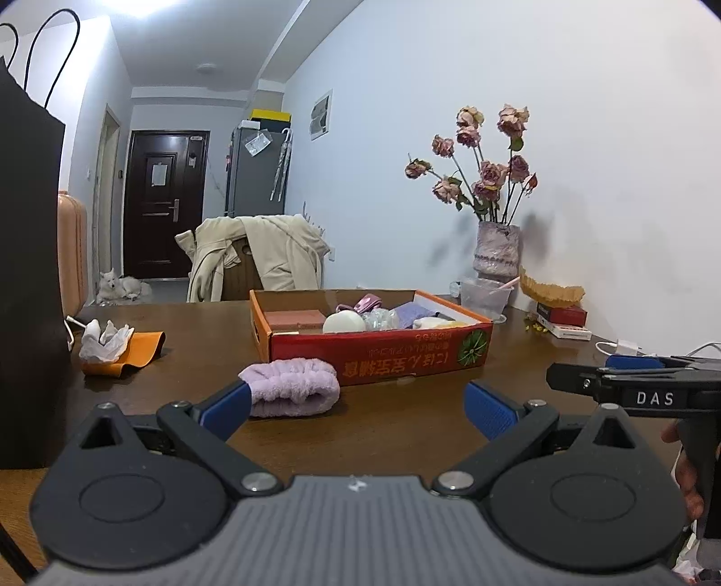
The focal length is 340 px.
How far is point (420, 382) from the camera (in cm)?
42.8
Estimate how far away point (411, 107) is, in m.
1.345
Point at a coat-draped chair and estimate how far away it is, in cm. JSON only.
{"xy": [257, 259], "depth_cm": 122.7}
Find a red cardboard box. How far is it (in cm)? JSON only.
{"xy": [406, 359], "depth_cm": 42.4}
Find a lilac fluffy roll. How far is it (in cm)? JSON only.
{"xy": [291, 390], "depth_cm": 30.9}
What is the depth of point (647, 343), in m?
0.571
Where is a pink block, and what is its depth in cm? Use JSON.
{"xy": [295, 319], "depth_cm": 53.3}
